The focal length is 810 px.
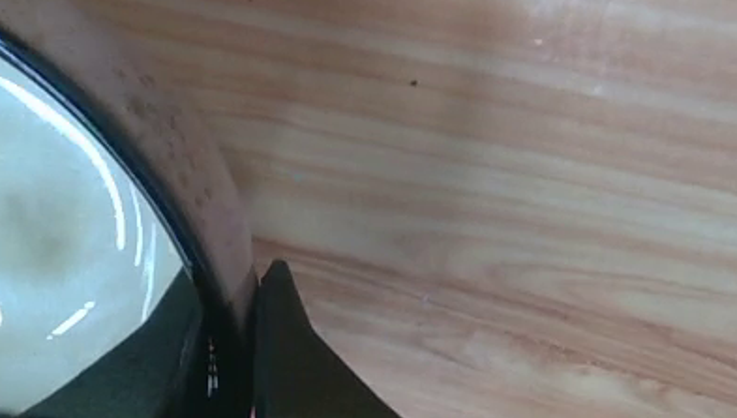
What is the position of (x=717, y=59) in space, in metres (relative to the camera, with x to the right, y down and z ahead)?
(0.063, -0.028, 0.154)

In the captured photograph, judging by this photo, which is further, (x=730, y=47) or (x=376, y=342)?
(x=376, y=342)

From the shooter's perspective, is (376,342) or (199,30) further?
(376,342)

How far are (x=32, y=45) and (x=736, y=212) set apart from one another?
0.441 feet

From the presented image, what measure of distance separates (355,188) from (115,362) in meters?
0.09

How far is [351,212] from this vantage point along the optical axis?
17.6cm

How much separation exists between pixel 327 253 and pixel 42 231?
63 millimetres

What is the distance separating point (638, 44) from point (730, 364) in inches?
2.87

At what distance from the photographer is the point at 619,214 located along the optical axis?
169 millimetres

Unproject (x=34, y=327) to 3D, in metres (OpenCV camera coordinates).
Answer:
(-0.075, 0.027, 0.175)

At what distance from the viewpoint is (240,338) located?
0.11 metres

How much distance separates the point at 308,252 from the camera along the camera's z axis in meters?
0.18

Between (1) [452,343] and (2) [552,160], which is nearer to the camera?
(2) [552,160]

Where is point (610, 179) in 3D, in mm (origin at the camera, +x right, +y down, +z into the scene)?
(47, -6, 166)

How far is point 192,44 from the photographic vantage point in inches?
6.43

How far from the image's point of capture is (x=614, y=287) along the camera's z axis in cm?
17.6

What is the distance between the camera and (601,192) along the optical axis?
16.7 cm

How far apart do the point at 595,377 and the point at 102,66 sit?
0.13 m

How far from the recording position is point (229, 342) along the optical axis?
0.364 feet

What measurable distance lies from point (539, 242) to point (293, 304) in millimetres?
72

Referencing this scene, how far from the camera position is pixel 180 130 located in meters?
0.12
